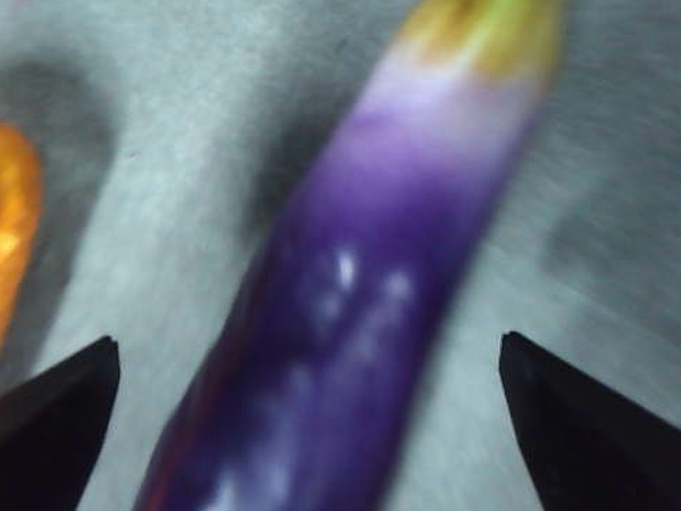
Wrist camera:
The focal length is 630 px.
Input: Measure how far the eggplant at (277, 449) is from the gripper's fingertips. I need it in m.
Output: The fingertips are 0.019 m from the eggplant at (277, 449).
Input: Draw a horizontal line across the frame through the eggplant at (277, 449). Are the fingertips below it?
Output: No.
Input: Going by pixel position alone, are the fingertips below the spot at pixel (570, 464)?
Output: No.
